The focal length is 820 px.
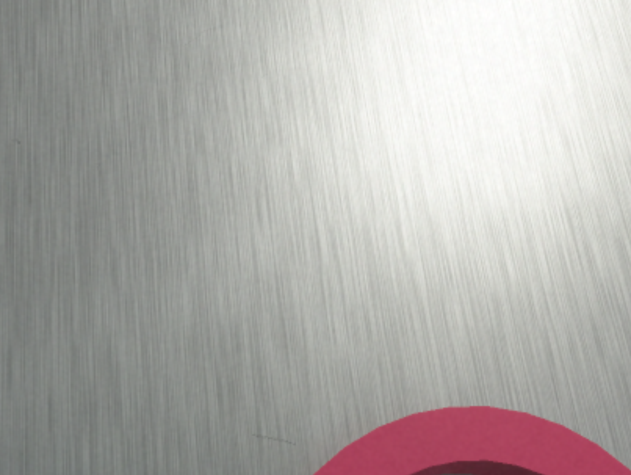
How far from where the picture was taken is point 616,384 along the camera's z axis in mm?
210

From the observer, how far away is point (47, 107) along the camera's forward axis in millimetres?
241

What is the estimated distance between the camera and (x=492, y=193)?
0.232 m

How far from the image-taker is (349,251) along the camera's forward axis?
0.224 m

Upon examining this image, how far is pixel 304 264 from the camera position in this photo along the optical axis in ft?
0.730

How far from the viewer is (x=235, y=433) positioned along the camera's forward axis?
0.204 m

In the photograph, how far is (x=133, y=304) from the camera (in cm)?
21.7
